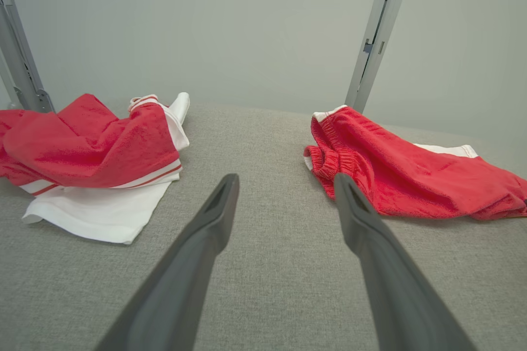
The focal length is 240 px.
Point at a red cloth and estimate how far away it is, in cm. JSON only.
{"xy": [419, 183], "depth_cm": 25.8}
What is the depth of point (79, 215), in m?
0.207
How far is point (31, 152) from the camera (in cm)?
19.7
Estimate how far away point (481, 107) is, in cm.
82.0
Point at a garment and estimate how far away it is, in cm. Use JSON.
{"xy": [76, 151], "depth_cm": 21.5}
